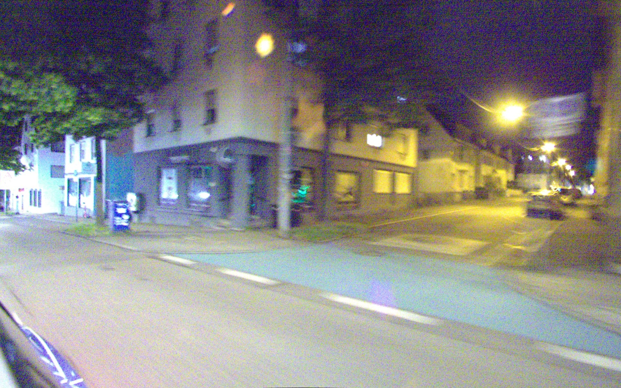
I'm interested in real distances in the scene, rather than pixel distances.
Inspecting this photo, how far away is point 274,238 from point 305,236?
114cm

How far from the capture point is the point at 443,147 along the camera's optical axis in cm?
3794

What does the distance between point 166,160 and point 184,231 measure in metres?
4.84

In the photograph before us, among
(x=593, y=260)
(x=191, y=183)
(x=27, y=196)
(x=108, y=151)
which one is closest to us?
(x=593, y=260)

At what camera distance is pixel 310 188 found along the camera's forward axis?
54.6 feet

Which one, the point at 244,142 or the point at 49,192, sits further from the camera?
the point at 49,192

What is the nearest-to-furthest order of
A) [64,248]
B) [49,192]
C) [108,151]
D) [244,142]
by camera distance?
1. [64,248]
2. [244,142]
3. [108,151]
4. [49,192]

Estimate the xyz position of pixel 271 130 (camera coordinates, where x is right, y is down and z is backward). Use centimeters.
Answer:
(-153, -269, -1439)

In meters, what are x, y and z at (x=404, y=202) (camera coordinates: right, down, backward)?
(7.70, 0.76, -25.04)

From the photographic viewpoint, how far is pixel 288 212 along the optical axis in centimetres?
1165

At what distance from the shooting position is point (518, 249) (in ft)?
32.1

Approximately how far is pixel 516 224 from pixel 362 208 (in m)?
8.12

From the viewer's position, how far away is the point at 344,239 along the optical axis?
38.6 ft

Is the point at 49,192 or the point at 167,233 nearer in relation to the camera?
the point at 167,233

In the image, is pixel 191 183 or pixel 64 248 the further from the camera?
pixel 191 183

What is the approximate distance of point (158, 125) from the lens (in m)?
17.8

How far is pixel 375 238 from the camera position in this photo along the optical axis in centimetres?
1200

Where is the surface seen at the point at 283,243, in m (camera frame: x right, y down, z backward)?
(-0.74, 1.63, -10.75)

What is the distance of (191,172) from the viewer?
52.2 feet

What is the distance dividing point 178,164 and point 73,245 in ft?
20.9

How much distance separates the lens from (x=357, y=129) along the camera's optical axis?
1972 centimetres

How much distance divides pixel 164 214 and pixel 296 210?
7739mm

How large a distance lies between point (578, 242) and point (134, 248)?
1391 centimetres
